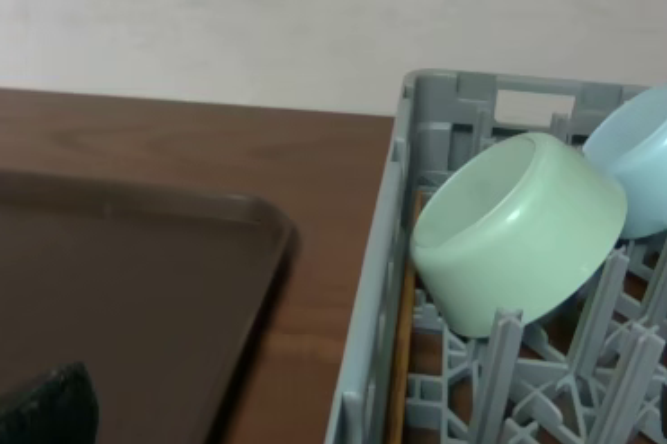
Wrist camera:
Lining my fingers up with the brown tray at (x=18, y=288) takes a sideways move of 0.218 m to the left.
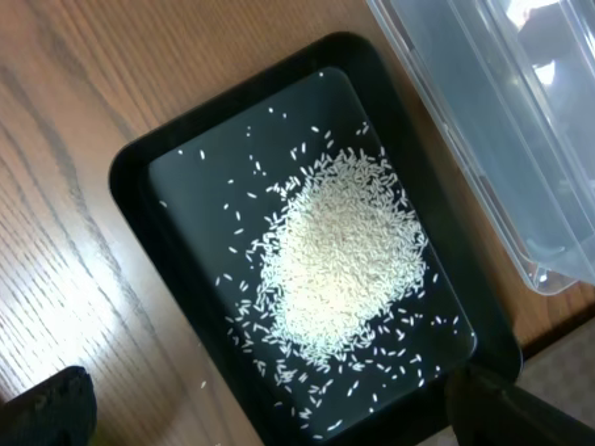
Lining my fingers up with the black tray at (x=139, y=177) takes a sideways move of 0.088 m to the left.
